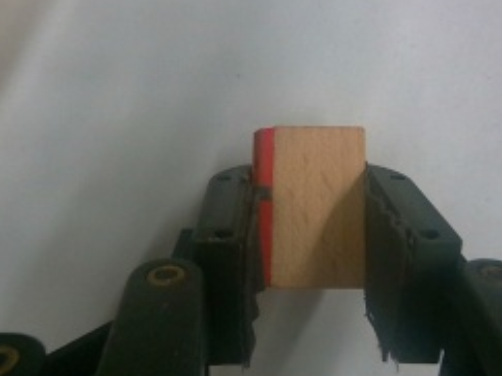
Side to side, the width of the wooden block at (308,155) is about 2.0 centimetres.
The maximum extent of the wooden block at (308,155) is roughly 3.1 centimetres.
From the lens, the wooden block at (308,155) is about 8.7 centimetres away.
